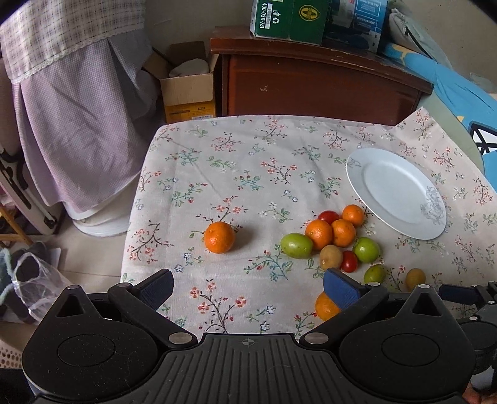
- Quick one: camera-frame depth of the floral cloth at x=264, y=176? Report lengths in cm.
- The depth is 33.3 cm.
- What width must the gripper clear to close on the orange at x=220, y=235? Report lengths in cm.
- Maybe 3.2 cm.
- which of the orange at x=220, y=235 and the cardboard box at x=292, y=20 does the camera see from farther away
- I'd go with the cardboard box.
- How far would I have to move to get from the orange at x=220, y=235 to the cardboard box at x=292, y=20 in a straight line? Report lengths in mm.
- Just about 350 mm.
